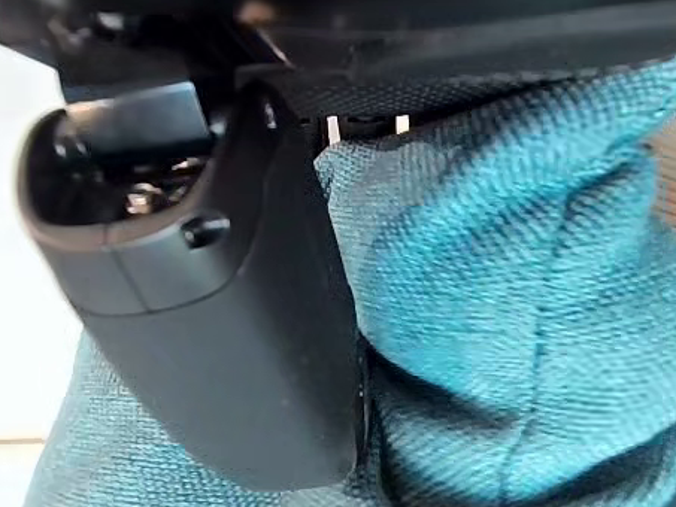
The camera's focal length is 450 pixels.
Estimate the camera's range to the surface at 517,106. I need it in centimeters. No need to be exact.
Approx. 7 cm
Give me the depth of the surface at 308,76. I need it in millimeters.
Approx. 60 mm
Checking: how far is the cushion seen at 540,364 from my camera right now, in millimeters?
Approx. 71 mm
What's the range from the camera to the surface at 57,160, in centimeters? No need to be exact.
Approx. 6 cm
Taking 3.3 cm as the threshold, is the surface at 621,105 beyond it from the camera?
Yes
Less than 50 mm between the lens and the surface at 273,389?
No
